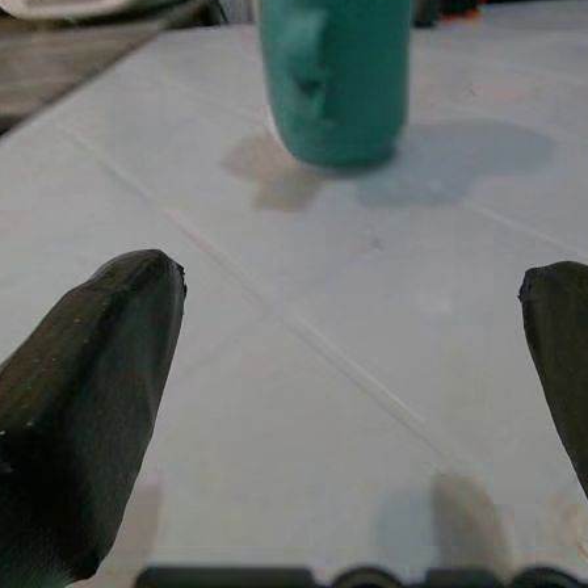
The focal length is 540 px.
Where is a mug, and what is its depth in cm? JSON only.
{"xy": [334, 63], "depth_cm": 24.1}
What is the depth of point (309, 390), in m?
0.166
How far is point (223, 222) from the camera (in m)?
0.261
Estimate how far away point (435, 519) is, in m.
0.129
